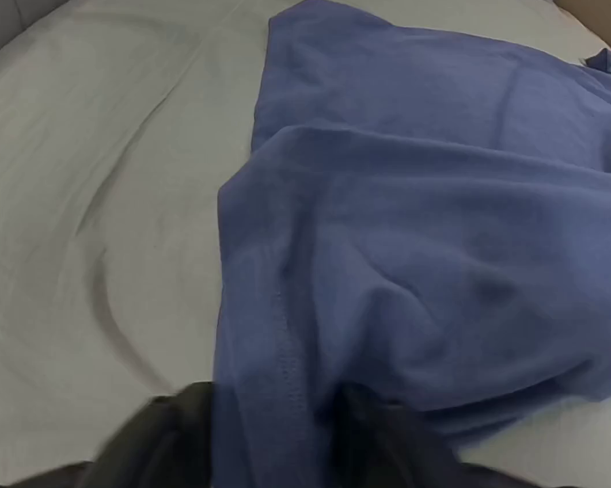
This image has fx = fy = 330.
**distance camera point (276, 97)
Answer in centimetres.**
19

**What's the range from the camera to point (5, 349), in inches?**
4

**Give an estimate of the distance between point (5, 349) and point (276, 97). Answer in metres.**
0.21

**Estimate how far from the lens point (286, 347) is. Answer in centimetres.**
12

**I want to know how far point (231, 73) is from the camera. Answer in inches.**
9

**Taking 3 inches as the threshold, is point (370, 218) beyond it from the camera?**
Yes

